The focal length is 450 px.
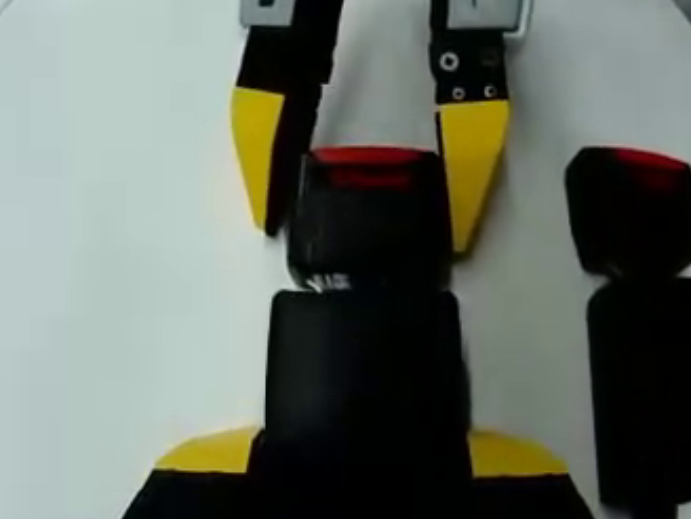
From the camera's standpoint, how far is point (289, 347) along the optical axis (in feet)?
0.38

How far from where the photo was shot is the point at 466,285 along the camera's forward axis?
151 mm

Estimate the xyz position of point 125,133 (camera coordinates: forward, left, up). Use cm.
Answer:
(18.5, 10.4, 5.7)

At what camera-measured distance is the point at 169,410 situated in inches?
5.33

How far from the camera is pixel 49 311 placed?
150 mm

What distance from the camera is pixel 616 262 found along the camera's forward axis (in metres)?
0.13

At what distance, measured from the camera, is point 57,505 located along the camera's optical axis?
0.390 feet

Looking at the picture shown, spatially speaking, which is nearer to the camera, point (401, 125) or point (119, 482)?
point (119, 482)

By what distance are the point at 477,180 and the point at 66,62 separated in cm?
24.7

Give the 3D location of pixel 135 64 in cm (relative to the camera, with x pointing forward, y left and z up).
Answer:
(20.7, 11.5, 10.3)

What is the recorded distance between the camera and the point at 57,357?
14.2 centimetres

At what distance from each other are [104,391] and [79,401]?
1.2cm

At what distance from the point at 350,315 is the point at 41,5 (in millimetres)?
354

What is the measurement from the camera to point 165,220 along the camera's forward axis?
16.5cm

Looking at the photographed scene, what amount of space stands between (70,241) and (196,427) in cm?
9.5

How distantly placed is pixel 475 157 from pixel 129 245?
0.13 meters

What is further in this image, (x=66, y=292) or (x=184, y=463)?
(x=66, y=292)

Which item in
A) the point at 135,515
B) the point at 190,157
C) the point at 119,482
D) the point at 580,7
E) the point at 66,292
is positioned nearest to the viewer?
the point at 135,515

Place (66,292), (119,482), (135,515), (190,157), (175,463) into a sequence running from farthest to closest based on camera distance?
(190,157)
(66,292)
(119,482)
(175,463)
(135,515)

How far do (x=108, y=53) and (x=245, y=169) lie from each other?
152 millimetres

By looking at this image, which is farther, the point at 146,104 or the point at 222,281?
the point at 146,104

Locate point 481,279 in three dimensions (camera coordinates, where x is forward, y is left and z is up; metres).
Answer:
(0.151, -0.047, -0.007)

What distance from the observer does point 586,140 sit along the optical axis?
176mm
